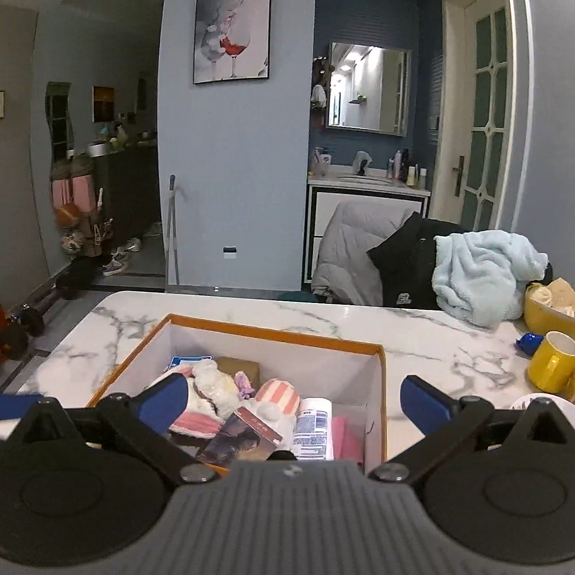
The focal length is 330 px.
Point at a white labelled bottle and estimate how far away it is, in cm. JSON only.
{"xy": [312, 427], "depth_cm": 36.3}
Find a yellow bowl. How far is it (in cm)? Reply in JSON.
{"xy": [551, 312], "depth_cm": 55.2}
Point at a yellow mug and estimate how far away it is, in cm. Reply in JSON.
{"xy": [551, 363], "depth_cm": 42.9}
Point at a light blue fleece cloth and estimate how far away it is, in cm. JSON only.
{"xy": [483, 277], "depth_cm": 66.3}
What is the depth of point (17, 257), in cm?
178.4
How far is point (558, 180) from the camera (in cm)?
75.7
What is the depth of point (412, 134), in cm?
215.0
